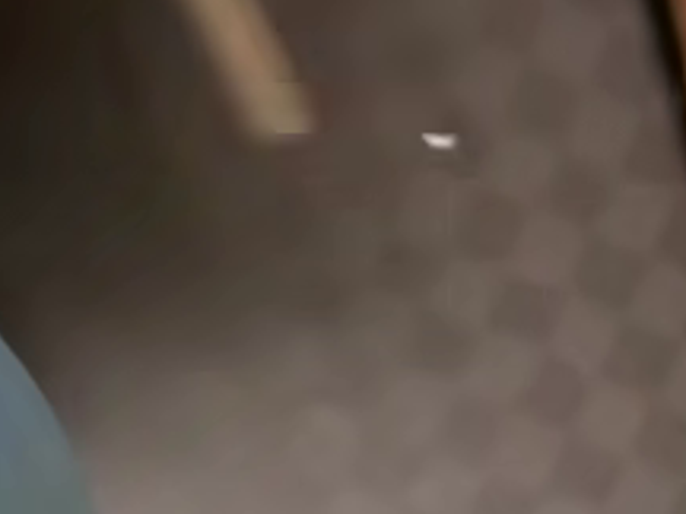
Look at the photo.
Along the camera's viewing axis, point (652, 395) is 0.22 m out.
Measured point to point, point (674, 344) and point (652, 395) are 0.01 m apart.
Point (639, 502) and point (246, 103) sit about 0.11 m from each other.
The 3D distance between point (106, 309) and point (668, 233) comes to 0.11 m.
Measured from the camera, point (106, 309) is 0.20 m away.
Seen from the camera, point (668, 233) lies at a depth of 0.22 m.
